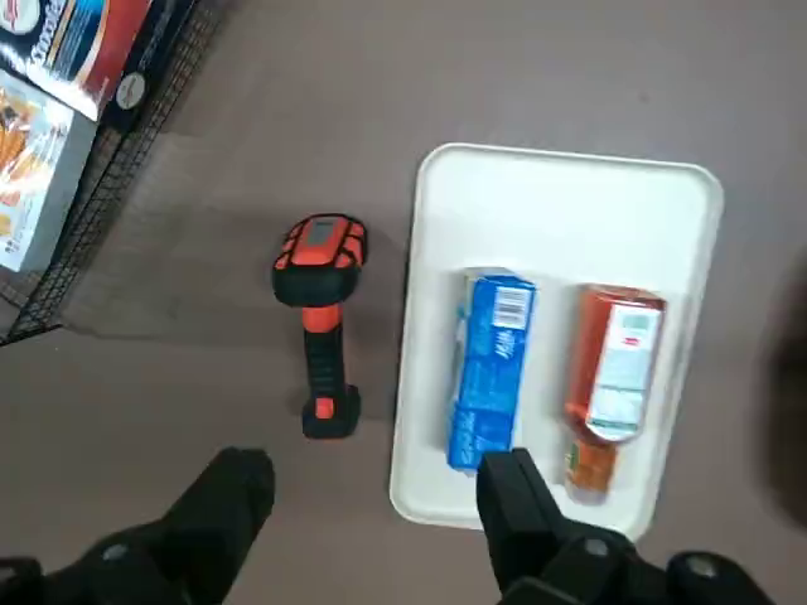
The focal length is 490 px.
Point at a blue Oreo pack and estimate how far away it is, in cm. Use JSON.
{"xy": [497, 305], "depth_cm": 40.2}
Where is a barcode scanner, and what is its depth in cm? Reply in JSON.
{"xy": [320, 261], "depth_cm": 37.9}
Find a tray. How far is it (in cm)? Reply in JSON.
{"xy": [564, 219], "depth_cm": 43.8}
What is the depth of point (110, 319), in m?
0.489
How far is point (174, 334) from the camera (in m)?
0.487
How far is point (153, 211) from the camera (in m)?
0.462
